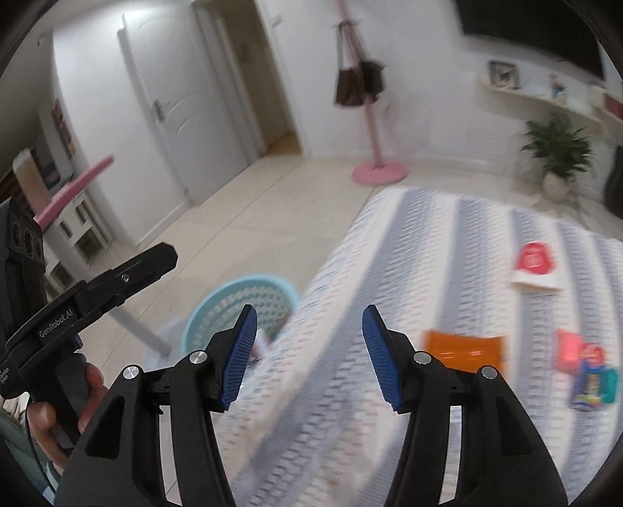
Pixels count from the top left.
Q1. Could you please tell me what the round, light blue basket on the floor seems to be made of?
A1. It seems to be plastic.

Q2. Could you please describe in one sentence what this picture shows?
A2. A robotic gripper with two blue-tipped fingers is held over a surface covered with a grey and white striped cloth with a few small colourful items on it, in a bright room with a tiled floor, a white door and a potted plant.

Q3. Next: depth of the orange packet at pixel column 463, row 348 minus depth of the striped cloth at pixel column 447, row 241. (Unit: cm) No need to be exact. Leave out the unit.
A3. -14

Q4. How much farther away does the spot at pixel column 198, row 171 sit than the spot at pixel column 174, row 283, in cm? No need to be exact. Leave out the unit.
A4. 69

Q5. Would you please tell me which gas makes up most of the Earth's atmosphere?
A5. Nitrogen.

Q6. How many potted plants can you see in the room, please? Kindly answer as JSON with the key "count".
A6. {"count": 1}

